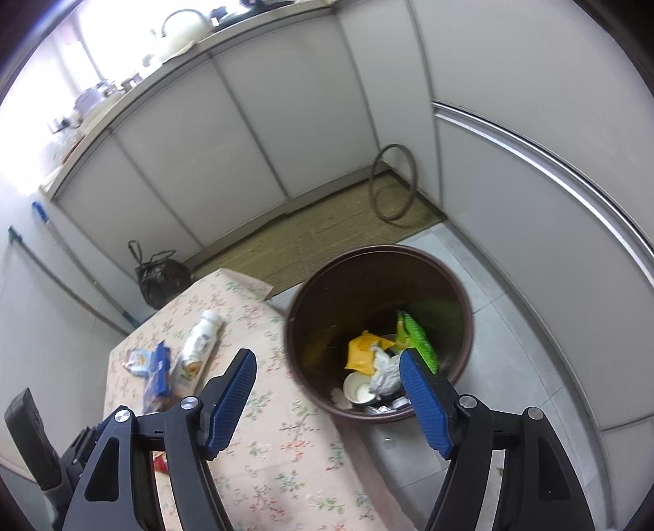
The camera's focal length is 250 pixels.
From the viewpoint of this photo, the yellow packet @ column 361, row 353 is 48 cm away.
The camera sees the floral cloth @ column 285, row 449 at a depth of 28 cm.
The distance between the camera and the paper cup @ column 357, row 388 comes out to 47 cm.
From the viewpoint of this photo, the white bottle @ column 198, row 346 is 38 cm away.
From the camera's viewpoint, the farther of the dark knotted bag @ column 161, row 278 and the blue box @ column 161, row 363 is the dark knotted bag.
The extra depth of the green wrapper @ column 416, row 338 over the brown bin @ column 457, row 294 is 14 cm.
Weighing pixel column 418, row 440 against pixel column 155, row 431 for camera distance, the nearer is pixel column 155, row 431.
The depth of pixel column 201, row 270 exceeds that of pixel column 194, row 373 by 63 cm.
